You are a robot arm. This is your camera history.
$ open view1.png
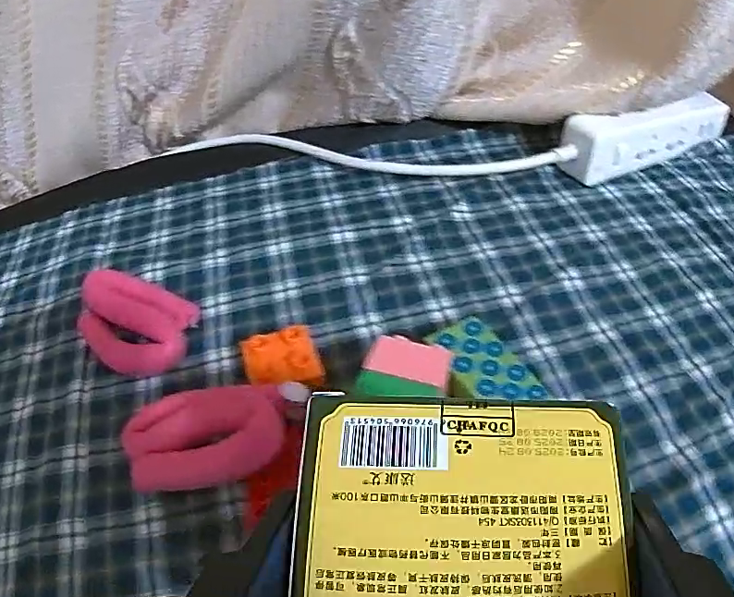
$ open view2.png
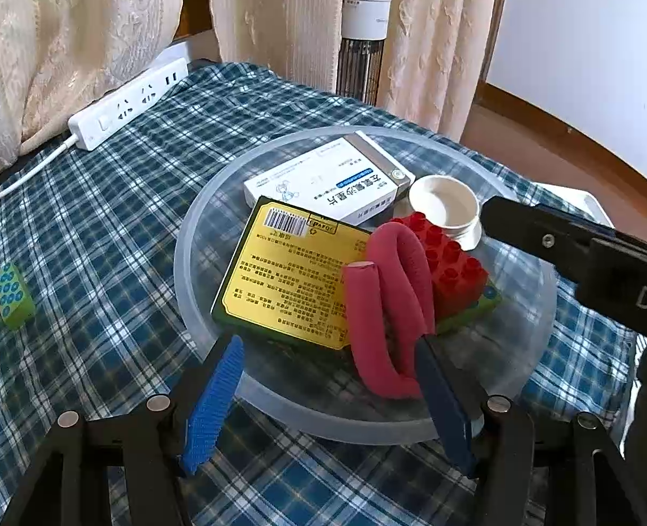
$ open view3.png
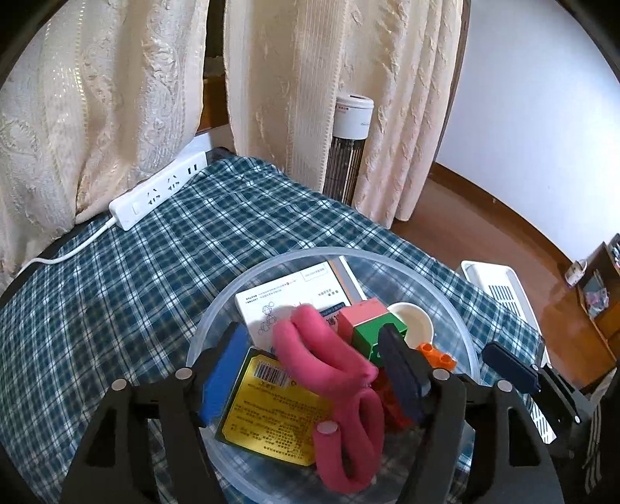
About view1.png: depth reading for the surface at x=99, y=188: 39.8 centimetres
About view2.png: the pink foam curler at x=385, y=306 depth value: 13.7 centimetres
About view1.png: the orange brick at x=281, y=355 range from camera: 24.6 centimetres
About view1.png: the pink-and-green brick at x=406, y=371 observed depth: 22.1 centimetres
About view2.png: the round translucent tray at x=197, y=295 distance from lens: 15.4 centimetres
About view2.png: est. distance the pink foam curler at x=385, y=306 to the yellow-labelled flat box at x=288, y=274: 4.4 centimetres
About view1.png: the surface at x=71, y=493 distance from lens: 21.8 centimetres
